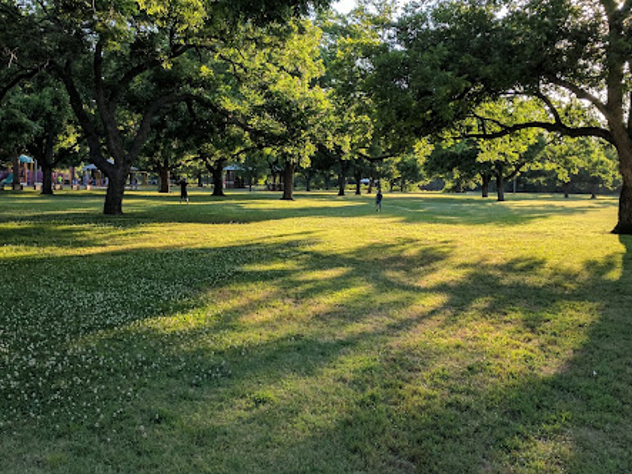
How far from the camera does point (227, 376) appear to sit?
5175mm

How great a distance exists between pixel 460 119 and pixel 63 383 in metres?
16.3

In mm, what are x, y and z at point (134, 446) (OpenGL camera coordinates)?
(-1350, -1533, -3811)

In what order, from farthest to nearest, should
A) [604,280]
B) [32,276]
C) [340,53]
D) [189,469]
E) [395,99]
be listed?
1. [340,53]
2. [395,99]
3. [604,280]
4. [32,276]
5. [189,469]

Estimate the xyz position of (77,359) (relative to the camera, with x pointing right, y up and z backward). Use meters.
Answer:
(-2.58, -1.30, -5.42)

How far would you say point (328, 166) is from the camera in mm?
51469

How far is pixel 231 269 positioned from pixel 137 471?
7408 mm

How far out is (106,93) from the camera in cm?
2235

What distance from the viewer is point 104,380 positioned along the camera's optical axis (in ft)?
16.2

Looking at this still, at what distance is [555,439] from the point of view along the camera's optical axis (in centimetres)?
434

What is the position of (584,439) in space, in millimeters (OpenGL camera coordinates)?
(2106, -1577, -4375)

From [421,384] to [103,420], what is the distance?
2.95 m

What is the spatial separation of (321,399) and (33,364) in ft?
9.84

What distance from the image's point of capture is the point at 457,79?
569 inches

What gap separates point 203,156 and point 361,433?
35.8 m

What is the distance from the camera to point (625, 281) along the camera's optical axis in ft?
35.6

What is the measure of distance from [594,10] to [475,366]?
15099 mm

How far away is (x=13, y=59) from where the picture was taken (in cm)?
1596

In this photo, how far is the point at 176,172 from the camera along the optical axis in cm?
5523

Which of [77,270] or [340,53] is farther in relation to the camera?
[340,53]

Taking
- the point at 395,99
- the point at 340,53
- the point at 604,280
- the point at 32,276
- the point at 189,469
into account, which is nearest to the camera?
the point at 189,469

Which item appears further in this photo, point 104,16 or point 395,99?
point 395,99
